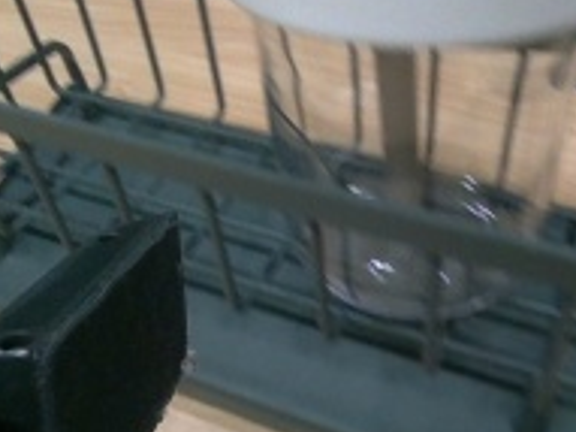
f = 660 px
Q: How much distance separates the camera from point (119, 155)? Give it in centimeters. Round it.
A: Approximately 16cm
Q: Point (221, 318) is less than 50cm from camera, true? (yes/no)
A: Yes
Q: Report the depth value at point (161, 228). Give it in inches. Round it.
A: Approximately 4in
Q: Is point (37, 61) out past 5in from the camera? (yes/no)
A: Yes
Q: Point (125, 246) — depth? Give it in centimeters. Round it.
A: Approximately 8cm
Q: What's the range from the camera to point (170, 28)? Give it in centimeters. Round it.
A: Approximately 40cm
